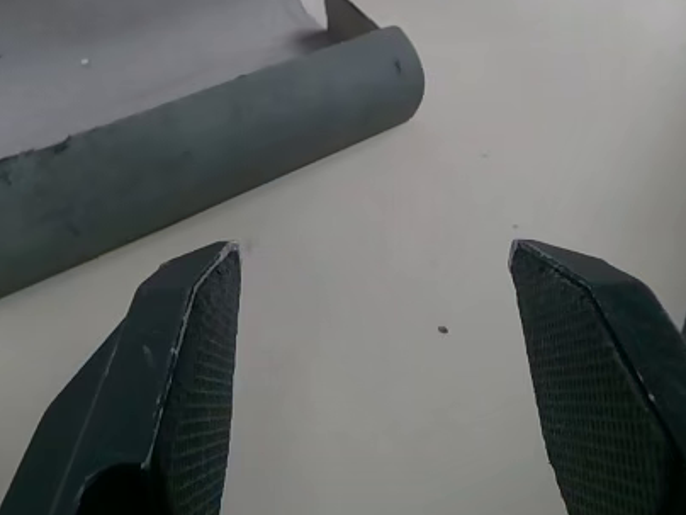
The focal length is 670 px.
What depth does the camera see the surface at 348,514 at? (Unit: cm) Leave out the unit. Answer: 14.9
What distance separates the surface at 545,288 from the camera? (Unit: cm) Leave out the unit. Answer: 9.1
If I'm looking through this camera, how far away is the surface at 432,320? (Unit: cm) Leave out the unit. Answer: 18.5
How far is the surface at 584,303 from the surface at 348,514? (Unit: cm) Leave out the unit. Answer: 9.0
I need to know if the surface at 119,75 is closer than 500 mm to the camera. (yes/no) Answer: yes
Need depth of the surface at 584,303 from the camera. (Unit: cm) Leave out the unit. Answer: 7.8
